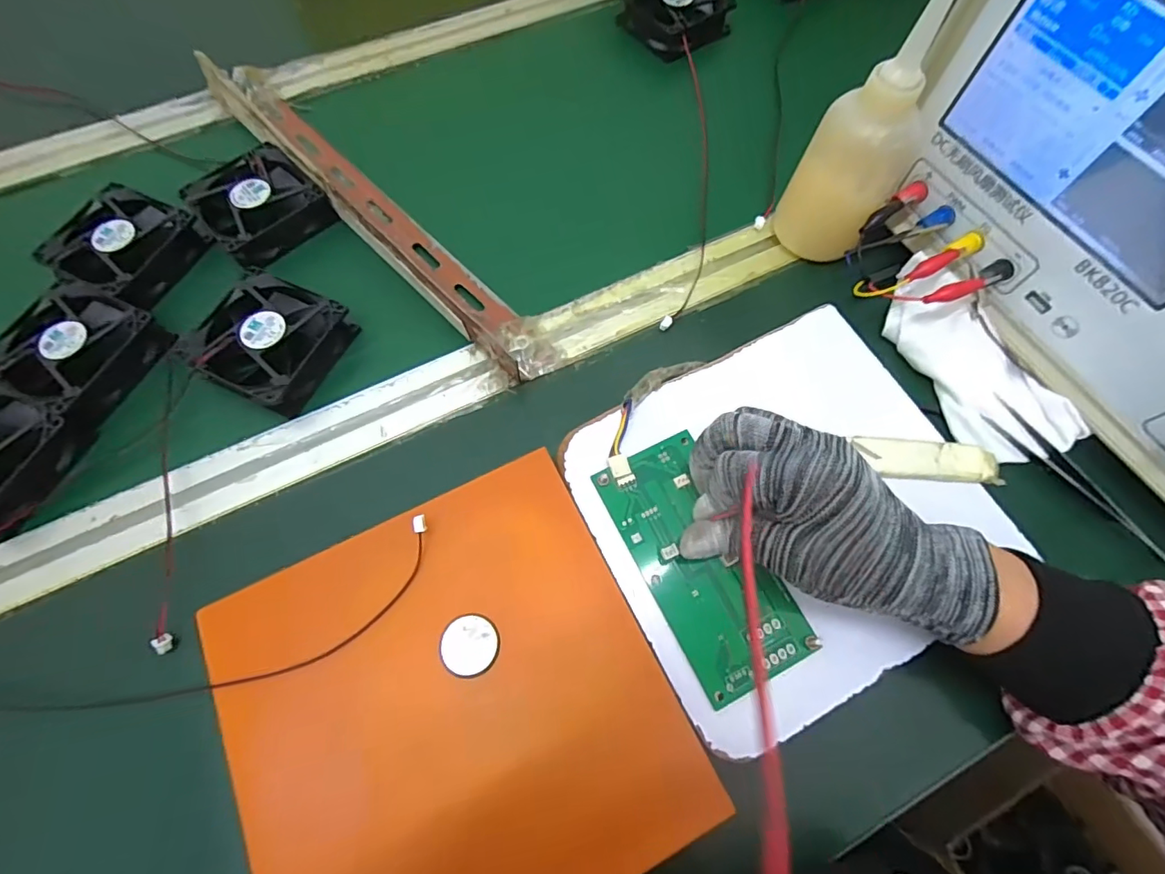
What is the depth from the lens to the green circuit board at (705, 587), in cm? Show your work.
Opposite edges: (637, 452), (772, 677)
True size across the line of sight ≈ 14.2 cm
Apparent size = √((772 - 637)² + (677 - 452)²) = 262 px
Focal length ≈ 520 px
Distance = focal length · true size / apparent size = 520 · 14.2 / 262 = 28.2 cm
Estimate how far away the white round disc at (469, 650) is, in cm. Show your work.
Opposite edges: (469, 614), (469, 678)
True size across the line of sight ≈ 3.2 cm
Apparent size = 678 - 614 = 64 px
Distance = focal length · true size / apparent size = 520 · 3.2 / 64 = 26.0 cm
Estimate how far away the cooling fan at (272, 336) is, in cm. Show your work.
Opposite edges: (309, 290), (234, 393)
True size across the line of sight ≈ 8.5 cm
Apparent size = √((309 - 234)² + (393 - 290)²) = 127 px
Distance = focal length · true size / apparent size = 520 · 8.5 / 127 = 34.8 cm
